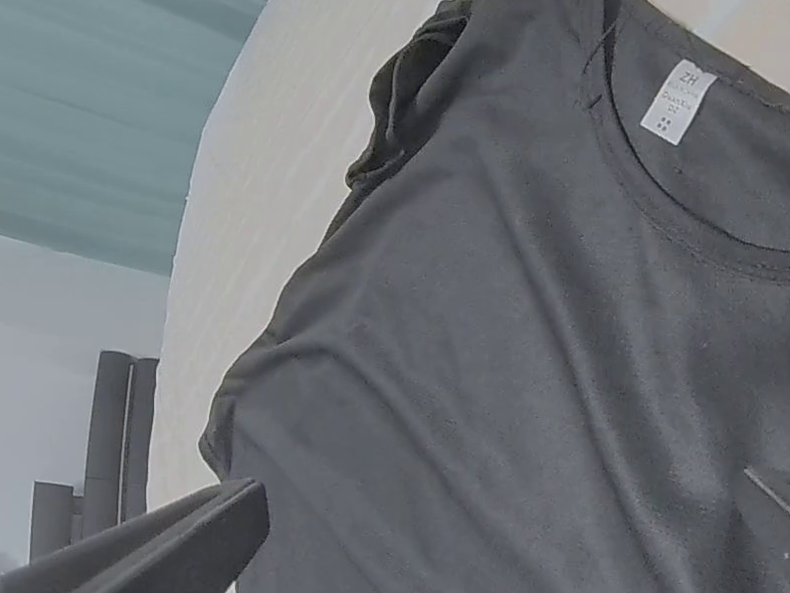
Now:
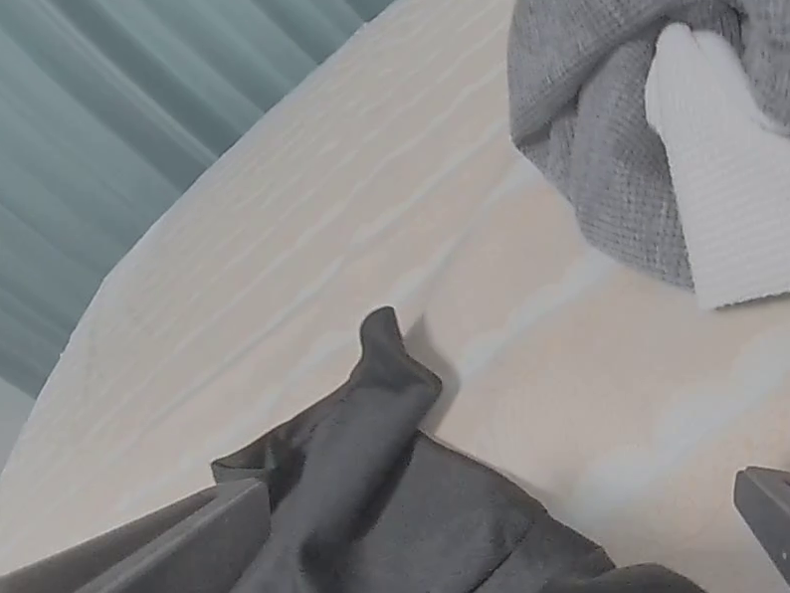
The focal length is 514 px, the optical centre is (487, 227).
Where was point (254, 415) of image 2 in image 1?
[362, 64]
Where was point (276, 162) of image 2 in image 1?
out of view
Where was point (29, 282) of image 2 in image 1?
[131, 171]
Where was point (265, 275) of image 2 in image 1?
[345, 12]
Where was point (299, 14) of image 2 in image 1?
out of view
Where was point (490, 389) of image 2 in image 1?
out of view
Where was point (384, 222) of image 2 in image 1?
out of view
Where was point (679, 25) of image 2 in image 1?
out of view
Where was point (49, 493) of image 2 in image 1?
[218, 249]
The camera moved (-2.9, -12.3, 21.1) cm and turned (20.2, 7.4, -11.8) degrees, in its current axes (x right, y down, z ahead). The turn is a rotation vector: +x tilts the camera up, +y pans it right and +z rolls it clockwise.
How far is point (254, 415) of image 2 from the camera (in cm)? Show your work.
Same point in image 1: (362, 64)
Lens distortion: too large to triangulate
Depth ≈ 27.3 cm
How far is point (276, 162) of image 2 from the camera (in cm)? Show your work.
Same point in image 1: out of view, so can't triangulate
Depth ≈ 65.7 cm
